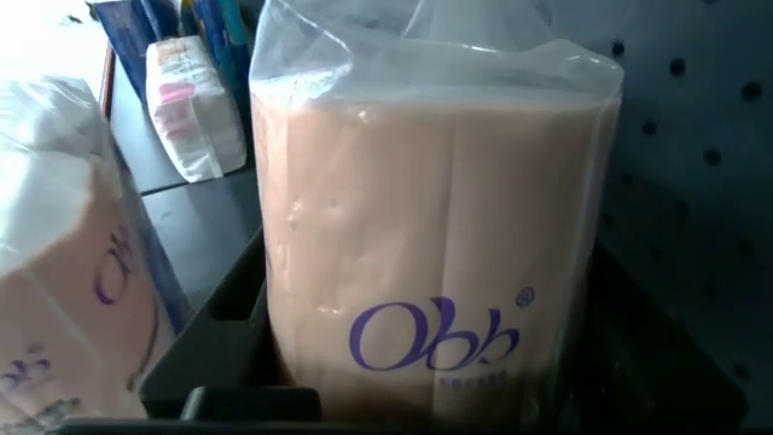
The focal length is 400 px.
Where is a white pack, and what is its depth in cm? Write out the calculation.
Pixel: (191, 106)
Edge pixels: (154, 123), (228, 94)
Apparent span = √((228 - 154)² + (123 - 94)²) = 79 px
Real span ≈ 8.0 cm
Depth = focal length · real span / apparent span = 400 · 8.0 / 79 = 40.5 cm
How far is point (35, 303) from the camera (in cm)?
11.5
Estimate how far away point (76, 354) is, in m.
0.132
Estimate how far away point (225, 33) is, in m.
0.573
